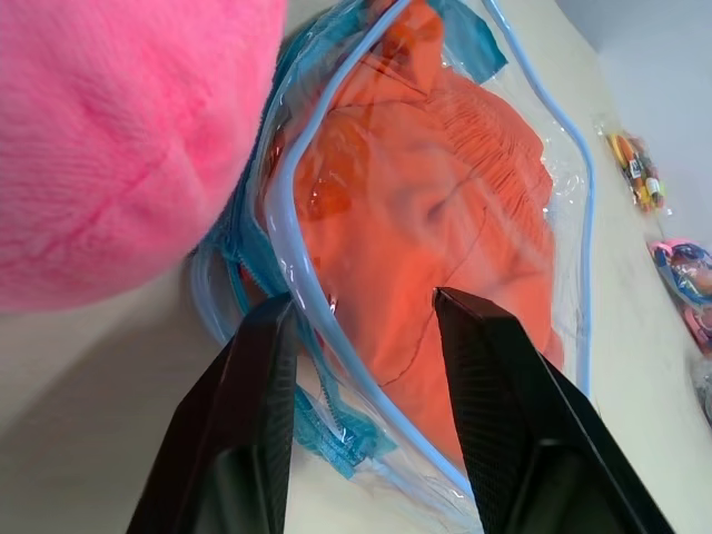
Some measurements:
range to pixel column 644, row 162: 61.3 cm
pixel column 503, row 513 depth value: 6.7 cm
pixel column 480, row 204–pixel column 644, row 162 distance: 58.4 cm
